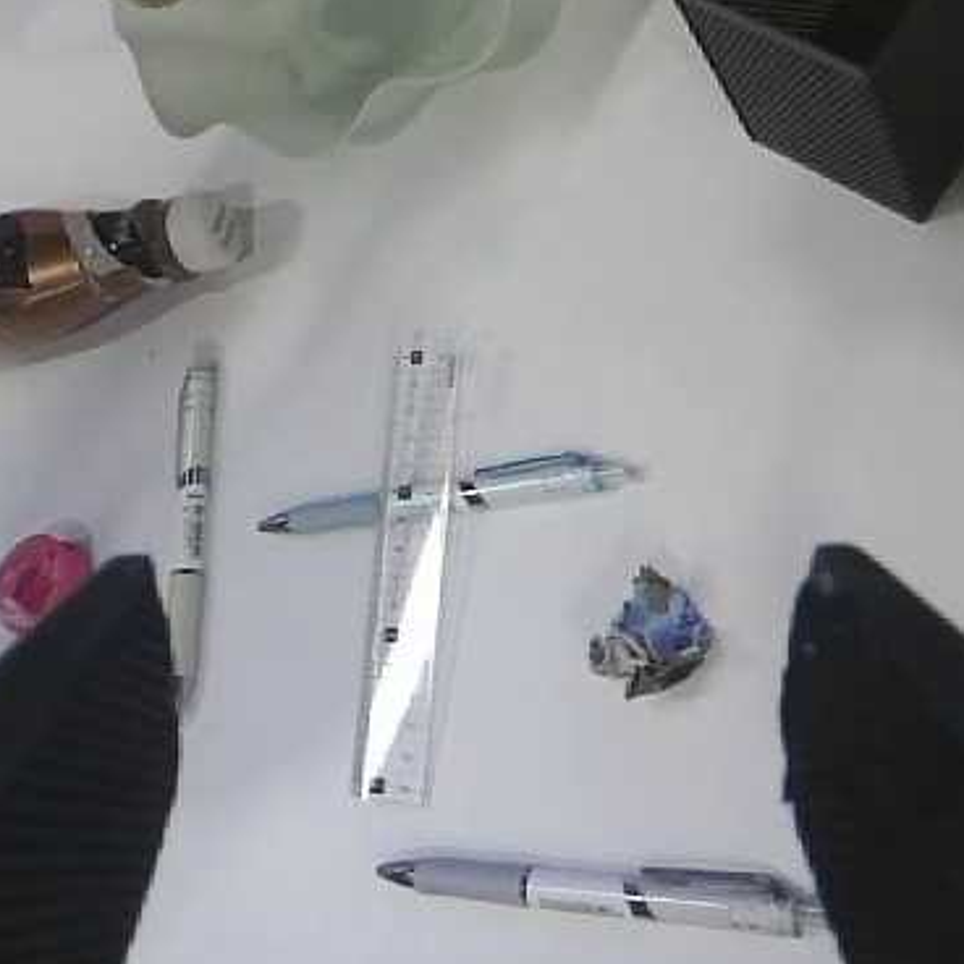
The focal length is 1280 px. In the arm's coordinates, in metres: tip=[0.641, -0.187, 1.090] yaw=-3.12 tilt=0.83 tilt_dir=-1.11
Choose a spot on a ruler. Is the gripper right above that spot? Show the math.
Ruler: at (404, 627)
Going straight down, the gripper lands at: (885, 673)
Error right in the picture ≈ -0.164 m
Error up in the picture ≈ 0.020 m
Picture right, in the arm's axes = (cos(yaw), sin(yaw)) = (cos(-3.12), sin(-3.12)) = (-1.000, -0.022)
Picture up, in the arm's axes = (-sin(yaw), cos(yaw)) = (0.022, -1.000)
Move = error right × picture right + error up × picture up = -0.164 × (-1.000, -0.022) + 0.020 × (0.022, -1.000) = (0.164, -0.016) m
New position = tip + move = (0.641, -0.187) + (0.164, -0.016) = (0.805, -0.203) m
Length of the move = √(0.164² + (-0.016)²) = 0.165 m
Lined up (within 0.02 m)? 0.165 ≥ 0.02, so no
